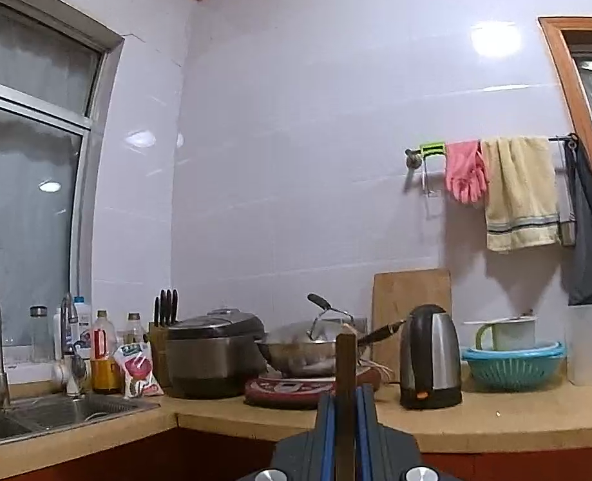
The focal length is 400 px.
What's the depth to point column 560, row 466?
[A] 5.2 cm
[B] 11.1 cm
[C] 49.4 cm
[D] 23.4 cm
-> [C]
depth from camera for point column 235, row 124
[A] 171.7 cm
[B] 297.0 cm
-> [A]
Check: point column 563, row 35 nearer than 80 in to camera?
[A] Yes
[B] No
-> [A]
